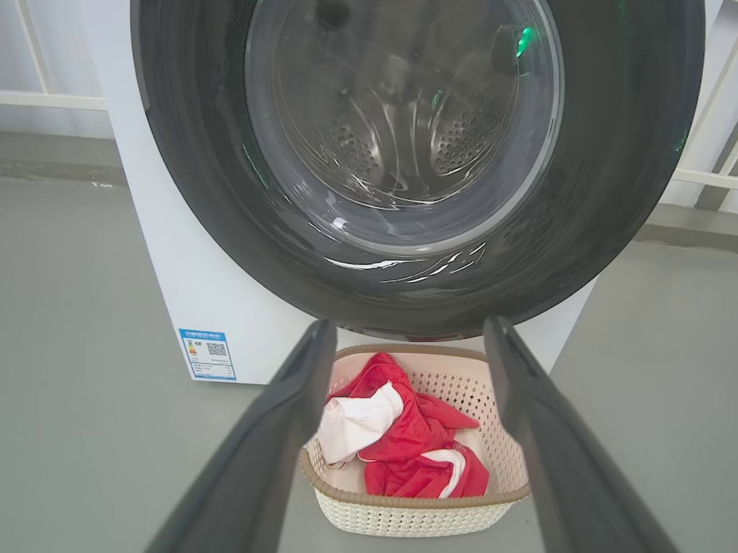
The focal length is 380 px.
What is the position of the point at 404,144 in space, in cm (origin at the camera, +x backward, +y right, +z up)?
(-45.6, 4.6, 15.9)

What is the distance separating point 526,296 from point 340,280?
8.94 inches

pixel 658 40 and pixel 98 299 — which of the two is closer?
pixel 658 40

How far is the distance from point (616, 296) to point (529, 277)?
77.4 cm

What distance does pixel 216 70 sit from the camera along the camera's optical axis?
0.396m

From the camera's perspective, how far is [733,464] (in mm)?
569

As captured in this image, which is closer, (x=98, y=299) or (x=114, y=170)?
(x=98, y=299)

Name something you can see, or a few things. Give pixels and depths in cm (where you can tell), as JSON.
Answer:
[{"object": "door glass", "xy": [400, 131]}, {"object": "clothes", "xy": [410, 442], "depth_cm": 49.9}, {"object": "basket", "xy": [410, 504], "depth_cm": 37.5}]

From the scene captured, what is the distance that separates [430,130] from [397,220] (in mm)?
117

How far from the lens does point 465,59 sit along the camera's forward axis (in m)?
0.388

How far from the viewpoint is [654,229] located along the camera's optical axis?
1274 millimetres

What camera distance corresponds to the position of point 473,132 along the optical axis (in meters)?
0.427

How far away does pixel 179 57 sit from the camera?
1.229 feet

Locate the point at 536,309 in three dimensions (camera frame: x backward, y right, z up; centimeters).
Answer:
(-40.0, 19.0, -3.7)

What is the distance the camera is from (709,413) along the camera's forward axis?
663mm

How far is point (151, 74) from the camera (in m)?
0.364

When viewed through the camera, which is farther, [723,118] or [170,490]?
[723,118]

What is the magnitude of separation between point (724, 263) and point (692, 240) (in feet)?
0.465
